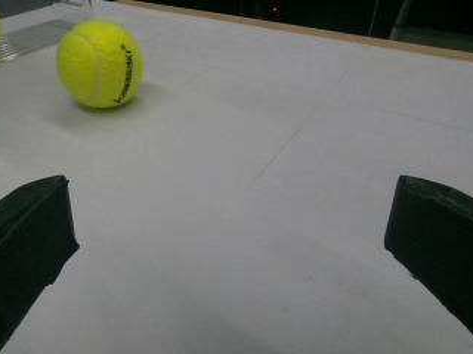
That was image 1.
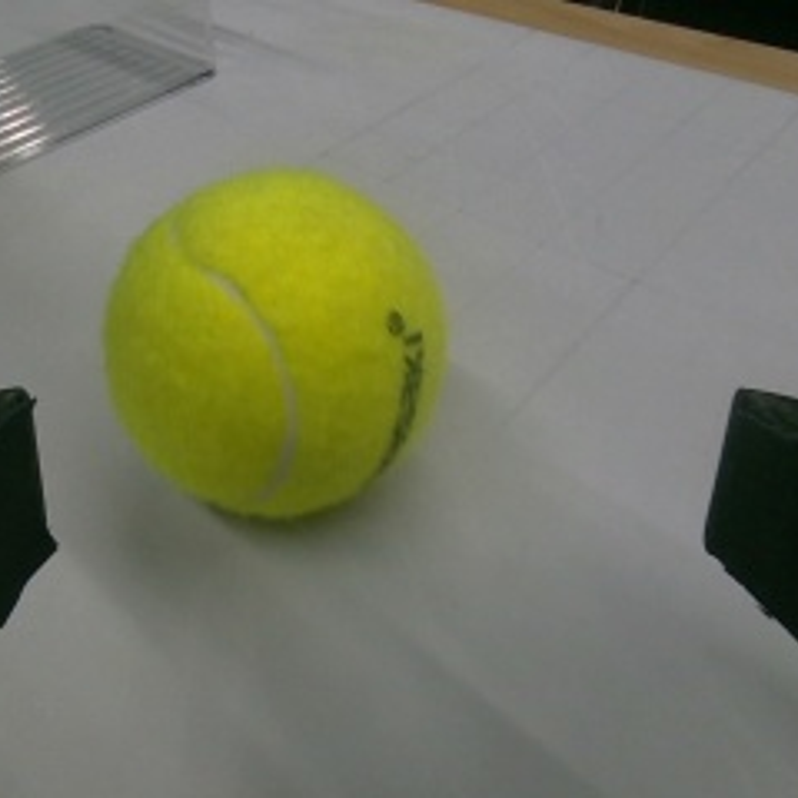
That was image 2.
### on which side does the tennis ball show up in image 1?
left

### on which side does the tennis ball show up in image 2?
left

